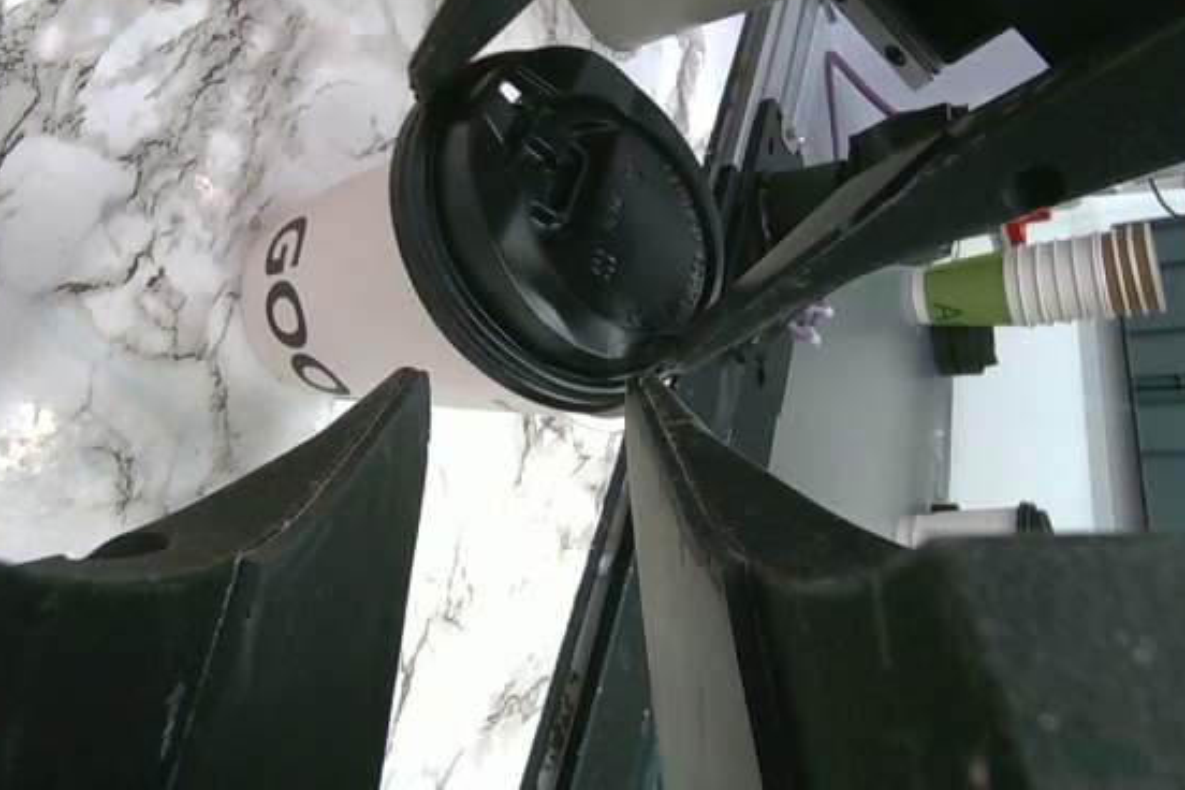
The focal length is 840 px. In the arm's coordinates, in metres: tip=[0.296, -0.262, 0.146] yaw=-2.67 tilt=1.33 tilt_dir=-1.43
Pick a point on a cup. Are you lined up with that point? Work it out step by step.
Cup: at (535, 241)
Spot straight below the gripper: (150, 438)
Gap right in the image ≈ 0.015 m
Gap up in the image ≈ 0.034 m
Image right, in the arm's axes = (cos(yaw), sin(yaw)) = (cos(-2.67), sin(-2.67)) = (-0.891, -0.454)
Image up, in the arm's axes = (-sin(yaw), cos(yaw)) = (0.454, -0.891)
Move = gap right × image right + gap up × image up = 0.015 × (-0.891, -0.454) + 0.034 × (0.454, -0.891) = (0.002, -0.037) m
Target = tip + move = (0.296, -0.262) + (0.002, -0.037) = (0.298, -0.299) m
Length of the move = √(0.002² + (-0.037)²) = 0.037 m
Lined up (within 0.02 m)? 0.037 ≥ 0.02, so no
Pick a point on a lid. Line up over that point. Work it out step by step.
Lid: at (572, 209)
Spot straight below the gripper: (150, 438)
Gap right in the image ≈ 0.026 m
Gap up in the image ≈ 0.044 m
Image right, in the arm's axes = (cos(yaw), sin(yaw)) = (cos(-2.67), sin(-2.67)) = (-0.891, -0.454)
Image up, in the arm's axes = (-sin(yaw), cos(yaw)) = (0.454, -0.891)
Move = gap right × image right + gap up × image up = 0.026 × (-0.891, -0.454) + 0.044 × (0.454, -0.891) = (-0.003, -0.051) m
Target = tip + move = (0.296, -0.262) + (-0.003, -0.051) = (0.293, -0.313) m
Length of the move = √((-0.003)² + (-0.051)²) = 0.051 m
Already lined up (within 0.02 m)? 0.051 ≥ 0.02, so no
